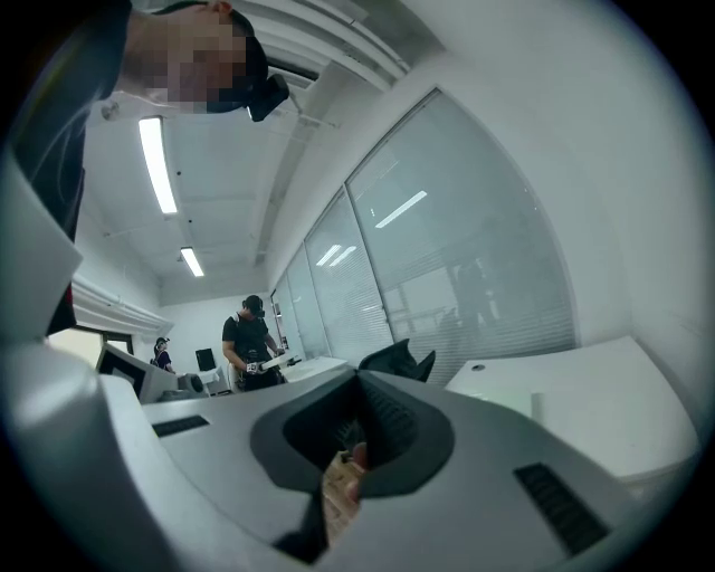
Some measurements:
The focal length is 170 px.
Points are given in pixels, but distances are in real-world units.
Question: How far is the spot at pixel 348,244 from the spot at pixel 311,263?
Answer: about 0.80 m

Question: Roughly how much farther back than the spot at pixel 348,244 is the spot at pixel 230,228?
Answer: about 1.38 m

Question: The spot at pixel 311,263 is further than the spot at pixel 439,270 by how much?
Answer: about 1.22 m

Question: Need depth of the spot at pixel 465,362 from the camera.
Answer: about 0.80 m

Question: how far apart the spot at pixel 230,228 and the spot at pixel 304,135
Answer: about 2.35 m

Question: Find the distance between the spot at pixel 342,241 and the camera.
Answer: about 1.54 m

